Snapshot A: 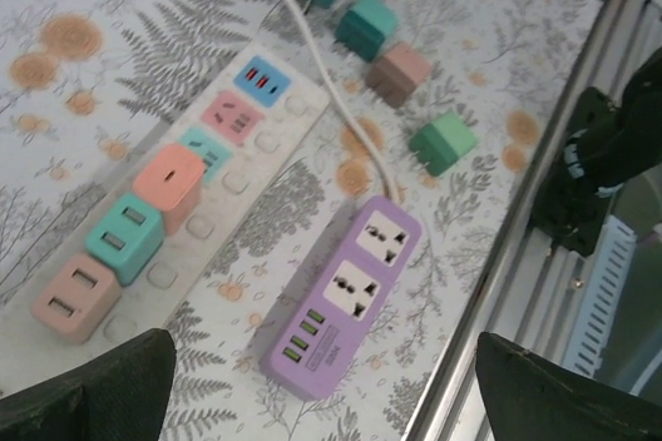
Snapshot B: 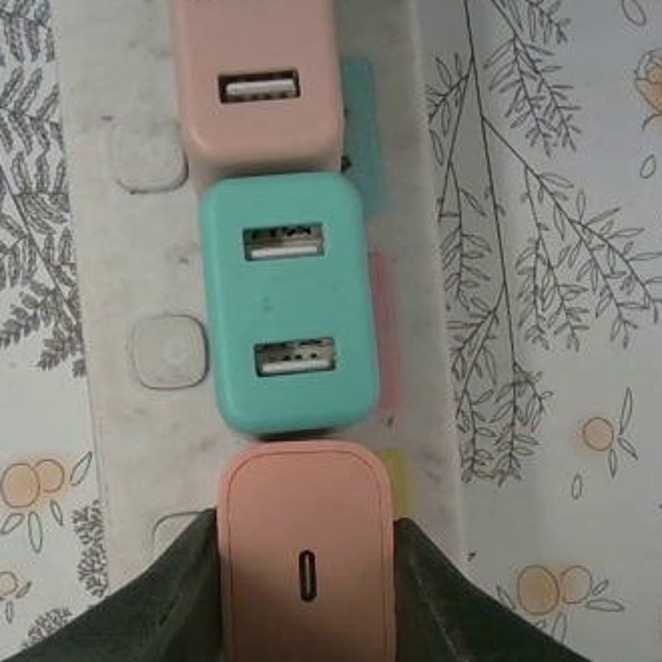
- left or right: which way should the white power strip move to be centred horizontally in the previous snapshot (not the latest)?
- right
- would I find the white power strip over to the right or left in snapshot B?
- left
